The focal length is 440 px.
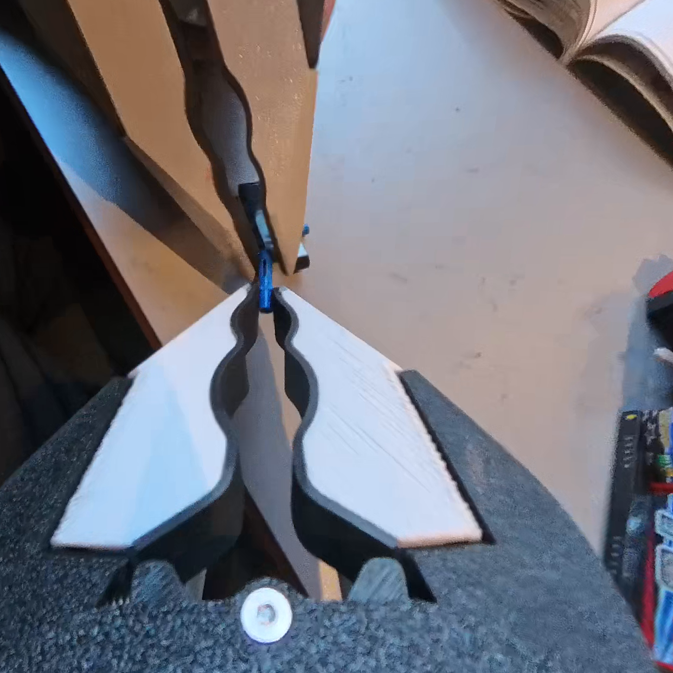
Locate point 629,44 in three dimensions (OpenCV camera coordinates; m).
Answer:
(0.178, -0.183, 0.307)

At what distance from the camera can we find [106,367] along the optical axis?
34.2 cm

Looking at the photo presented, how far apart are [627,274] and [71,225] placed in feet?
1.19

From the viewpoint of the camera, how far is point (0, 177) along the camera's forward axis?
0.26 metres

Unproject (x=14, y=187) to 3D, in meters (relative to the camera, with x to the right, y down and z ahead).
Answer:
(-0.223, -0.103, 0.268)

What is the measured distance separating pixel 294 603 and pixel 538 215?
25.2 centimetres

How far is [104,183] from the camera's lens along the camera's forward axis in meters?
0.17

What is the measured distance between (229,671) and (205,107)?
223 millimetres

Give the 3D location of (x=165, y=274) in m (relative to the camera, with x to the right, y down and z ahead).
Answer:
(-0.072, -0.026, 0.170)

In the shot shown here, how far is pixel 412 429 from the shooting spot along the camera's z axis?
0.282ft

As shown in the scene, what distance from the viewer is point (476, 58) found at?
0.29 meters

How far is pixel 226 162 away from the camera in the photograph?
198mm

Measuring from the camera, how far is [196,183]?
13.4cm

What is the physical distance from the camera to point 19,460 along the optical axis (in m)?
0.20

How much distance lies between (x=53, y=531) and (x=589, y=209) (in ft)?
0.98

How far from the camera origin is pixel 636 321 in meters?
0.25
